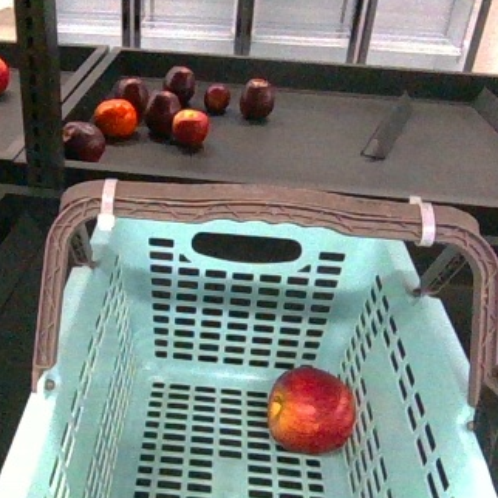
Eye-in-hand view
**Does the apple surpass 120mm in width?
Options: No | Yes**
No

**How far is the basket from me, looking through this camera?
Options: 658mm | 1214mm**
658mm

**Say the depth of the apple.
Options: 269mm | 132mm | 549mm**
549mm

